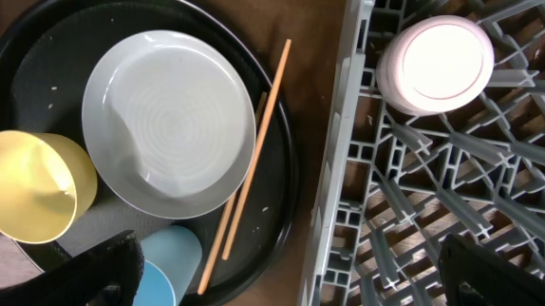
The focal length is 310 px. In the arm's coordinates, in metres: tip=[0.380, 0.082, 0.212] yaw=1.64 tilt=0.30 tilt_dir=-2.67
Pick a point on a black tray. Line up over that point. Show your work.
Black tray: pixel (48, 50)
Where the gripper would land: (313, 138)
Gap right in the picture ≈ -0.285 m
Gap up in the picture ≈ 0.088 m
Picture right, in the arm's axes = (cos(yaw), sin(yaw)) = (cos(1.64), sin(1.64)) = (-0.069, 0.998)
Picture up, in the arm's axes = (-sin(yaw), cos(yaw)) = (-0.998, -0.069)
Move = gap right · picture right + gap up · picture up = -0.285 · (-0.069, 0.998) + 0.088 · (-0.998, -0.069) = (-0.068, -0.291) m
Goal = tip + move = (0.380, 0.082) + (-0.068, -0.291) = (0.312, -0.209) m
Length of the move = √((-0.068)² + (-0.291)²) = 0.299 m
Lined up to begin with (within 0.02 m)? 0.299 ≥ 0.02, so no
